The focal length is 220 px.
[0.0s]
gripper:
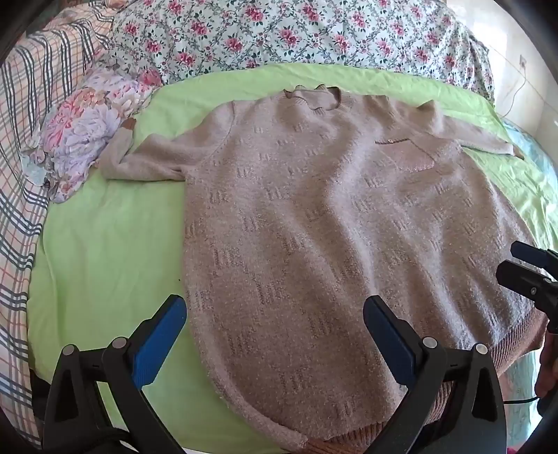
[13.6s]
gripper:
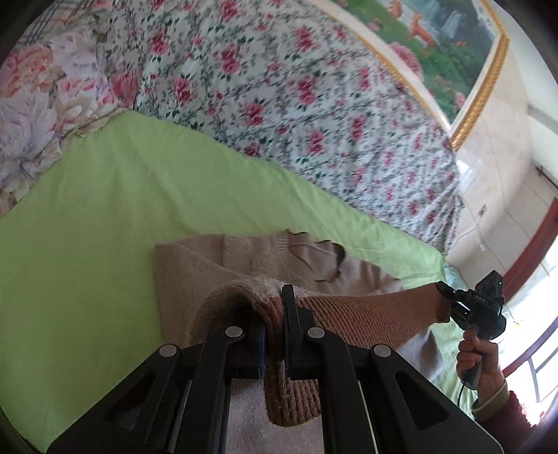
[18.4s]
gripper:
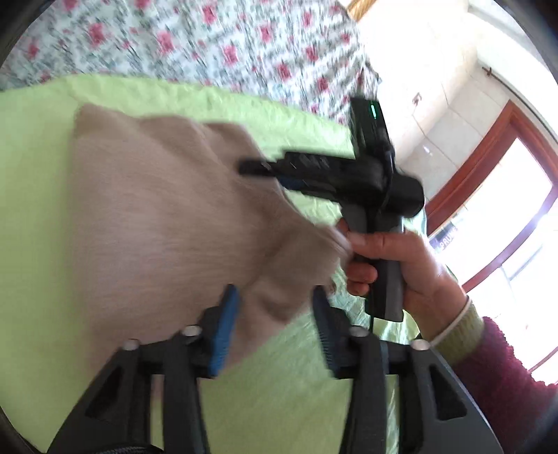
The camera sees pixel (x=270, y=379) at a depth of 16.8 cm.
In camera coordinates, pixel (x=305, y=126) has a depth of 48.2 cm.
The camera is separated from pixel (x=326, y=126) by 55.1 cm.
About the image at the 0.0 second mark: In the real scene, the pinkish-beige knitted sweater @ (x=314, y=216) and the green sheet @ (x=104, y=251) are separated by 25.5 cm, point to point.
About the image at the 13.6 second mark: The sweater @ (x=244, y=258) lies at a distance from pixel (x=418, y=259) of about 64.1 cm.
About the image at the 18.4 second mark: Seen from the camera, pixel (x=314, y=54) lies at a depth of 39.8 cm.
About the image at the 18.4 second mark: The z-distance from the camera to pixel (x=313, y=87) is 47.0 cm.
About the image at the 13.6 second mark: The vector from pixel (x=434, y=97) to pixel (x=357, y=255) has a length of 71.4 cm.
